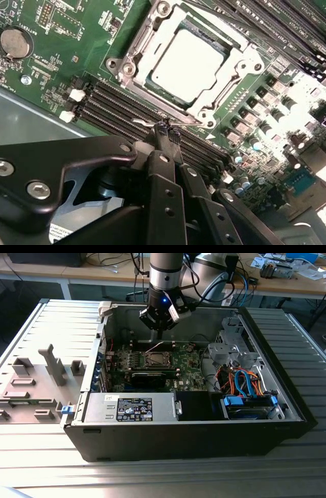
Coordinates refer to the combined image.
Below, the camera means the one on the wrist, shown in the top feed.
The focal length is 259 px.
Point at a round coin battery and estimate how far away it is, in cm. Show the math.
Location: (16, 40)
Edges: (16, 26), (16, 59)
Span in pixels = 59 − 26 = 33 px
True span ≈ 2.2 cm
Distance = focal length × true span / span in pixels = 259 × 2.2 / 33 = 17.3 cm
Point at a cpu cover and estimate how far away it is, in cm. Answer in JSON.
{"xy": [138, 62], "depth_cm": 18.8}
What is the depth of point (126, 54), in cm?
18.5
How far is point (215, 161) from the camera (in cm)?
23.9
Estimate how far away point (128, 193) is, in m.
0.11
